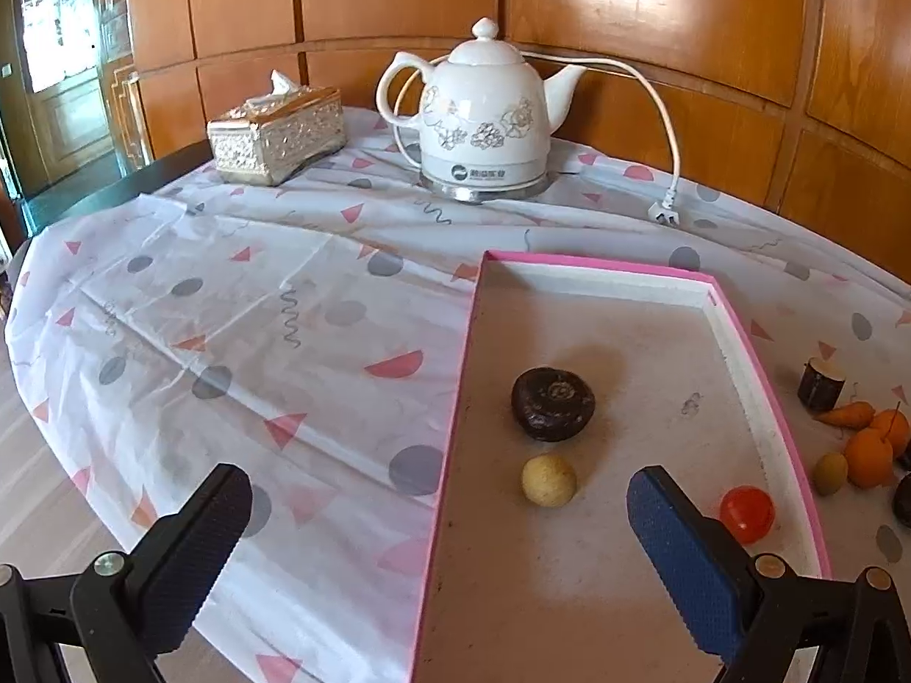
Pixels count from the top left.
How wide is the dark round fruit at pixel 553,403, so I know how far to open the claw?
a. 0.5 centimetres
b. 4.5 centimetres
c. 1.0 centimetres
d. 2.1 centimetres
b. 4.5 centimetres

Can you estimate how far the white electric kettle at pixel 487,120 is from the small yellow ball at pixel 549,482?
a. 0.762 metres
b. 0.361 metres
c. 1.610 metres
b. 0.361 metres

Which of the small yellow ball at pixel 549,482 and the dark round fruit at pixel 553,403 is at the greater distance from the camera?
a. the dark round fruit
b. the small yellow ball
a. the dark round fruit

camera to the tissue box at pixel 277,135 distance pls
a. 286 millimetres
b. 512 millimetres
b. 512 millimetres

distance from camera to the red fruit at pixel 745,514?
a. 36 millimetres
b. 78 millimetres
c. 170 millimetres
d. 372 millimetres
c. 170 millimetres

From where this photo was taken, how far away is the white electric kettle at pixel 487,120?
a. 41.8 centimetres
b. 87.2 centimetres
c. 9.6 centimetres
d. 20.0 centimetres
a. 41.8 centimetres

